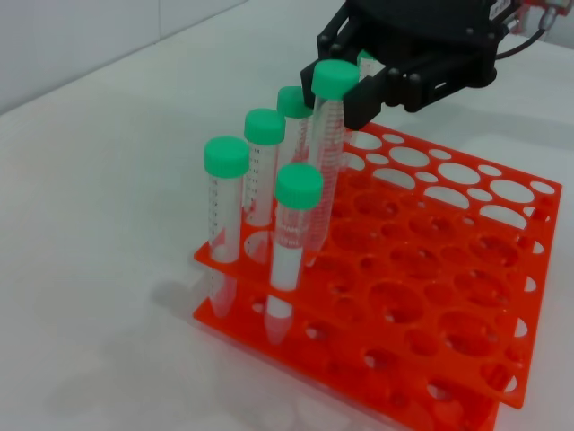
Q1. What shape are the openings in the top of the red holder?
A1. round holes

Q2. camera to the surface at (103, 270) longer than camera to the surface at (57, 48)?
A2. Nope

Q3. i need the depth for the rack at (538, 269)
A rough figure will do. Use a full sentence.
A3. The rack at (538, 269) is at a depth of 31 cm.

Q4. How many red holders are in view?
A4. just one

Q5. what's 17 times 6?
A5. 17 times 6 is 102.

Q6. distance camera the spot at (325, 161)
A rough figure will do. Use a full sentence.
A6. Along the camera's viewing axis, the spot at (325, 161) is 28 cm out.

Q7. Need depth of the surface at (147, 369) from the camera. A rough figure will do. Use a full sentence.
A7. In camera coordinates, the surface at (147, 369) has a depth of 28 cm.

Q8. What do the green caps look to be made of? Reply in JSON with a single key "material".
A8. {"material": "plastic"}

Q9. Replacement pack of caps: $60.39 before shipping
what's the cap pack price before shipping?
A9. $60.39

